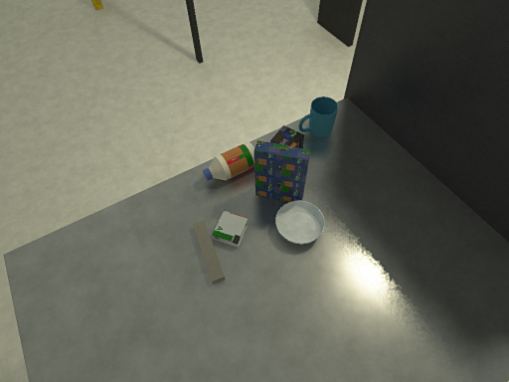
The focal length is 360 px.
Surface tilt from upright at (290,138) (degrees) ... 90
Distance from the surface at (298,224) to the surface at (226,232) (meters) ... 0.170
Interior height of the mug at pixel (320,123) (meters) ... 0.081
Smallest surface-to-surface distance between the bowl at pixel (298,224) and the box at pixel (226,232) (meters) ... 0.064
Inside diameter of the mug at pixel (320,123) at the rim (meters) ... 0.069
